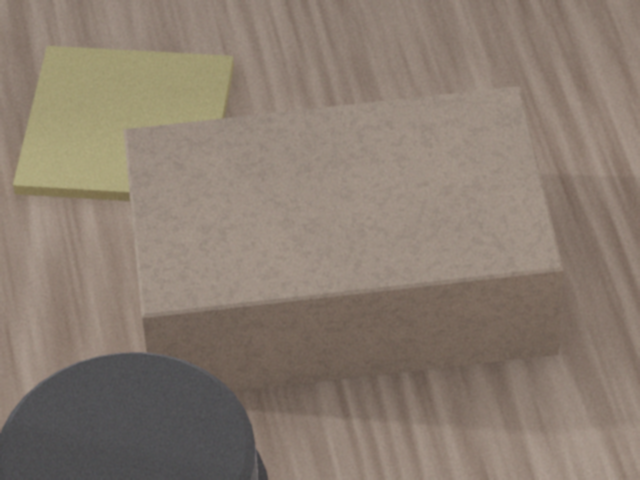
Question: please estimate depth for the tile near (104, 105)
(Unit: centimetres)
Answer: approx. 82.7 centimeters

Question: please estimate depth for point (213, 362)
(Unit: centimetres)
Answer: approx. 74.8 centimeters

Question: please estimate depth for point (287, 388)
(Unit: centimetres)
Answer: approx. 76.0 centimeters

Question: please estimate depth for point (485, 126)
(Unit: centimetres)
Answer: approx. 77.1 centimeters

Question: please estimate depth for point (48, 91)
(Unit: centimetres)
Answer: approx. 83.2 centimeters

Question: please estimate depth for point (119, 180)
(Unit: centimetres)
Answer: approx. 80.7 centimeters

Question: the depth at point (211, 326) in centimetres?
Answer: approx. 73.6 centimeters

